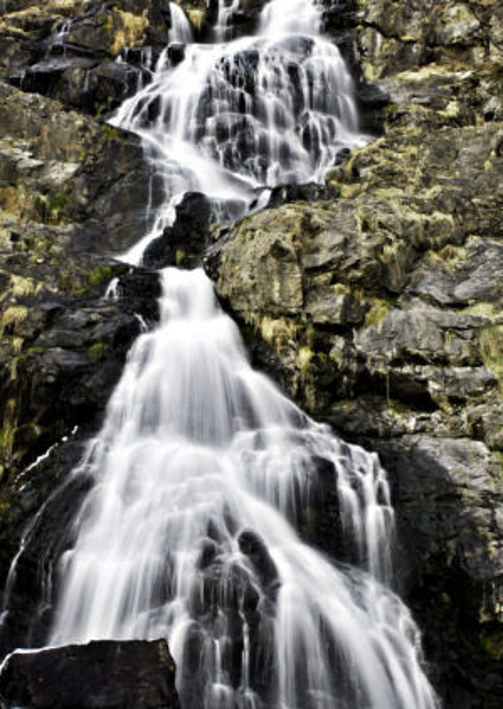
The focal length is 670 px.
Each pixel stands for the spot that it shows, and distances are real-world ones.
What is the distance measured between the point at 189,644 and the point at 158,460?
9.62 ft

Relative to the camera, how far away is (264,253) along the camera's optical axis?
1180 cm

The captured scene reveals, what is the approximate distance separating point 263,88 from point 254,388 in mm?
10990

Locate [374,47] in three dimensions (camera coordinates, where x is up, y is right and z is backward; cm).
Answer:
(914, 366, -2043)

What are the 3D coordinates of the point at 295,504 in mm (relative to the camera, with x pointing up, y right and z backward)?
(-2032, 591, -9076)

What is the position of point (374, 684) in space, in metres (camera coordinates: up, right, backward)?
(-3.64, 1.36, -7.39)

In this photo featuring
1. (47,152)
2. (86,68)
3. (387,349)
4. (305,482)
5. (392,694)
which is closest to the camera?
(392,694)

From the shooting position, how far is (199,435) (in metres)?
10.2

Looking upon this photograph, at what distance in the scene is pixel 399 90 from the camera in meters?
18.9

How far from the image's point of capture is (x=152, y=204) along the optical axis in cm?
1531

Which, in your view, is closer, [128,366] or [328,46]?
[128,366]

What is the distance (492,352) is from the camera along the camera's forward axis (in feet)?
35.6

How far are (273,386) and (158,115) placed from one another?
10360 mm

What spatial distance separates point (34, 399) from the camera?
10019mm

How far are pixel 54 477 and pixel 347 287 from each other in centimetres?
580

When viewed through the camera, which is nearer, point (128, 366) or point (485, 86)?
point (128, 366)

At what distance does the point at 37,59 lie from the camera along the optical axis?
20150 mm

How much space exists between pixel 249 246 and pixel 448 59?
36.4ft

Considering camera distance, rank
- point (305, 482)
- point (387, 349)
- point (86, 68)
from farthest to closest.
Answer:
1. point (86, 68)
2. point (387, 349)
3. point (305, 482)

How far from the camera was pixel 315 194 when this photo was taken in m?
14.0

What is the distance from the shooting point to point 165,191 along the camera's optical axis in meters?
15.7

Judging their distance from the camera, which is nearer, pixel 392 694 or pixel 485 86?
pixel 392 694

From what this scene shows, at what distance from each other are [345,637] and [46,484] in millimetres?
4526
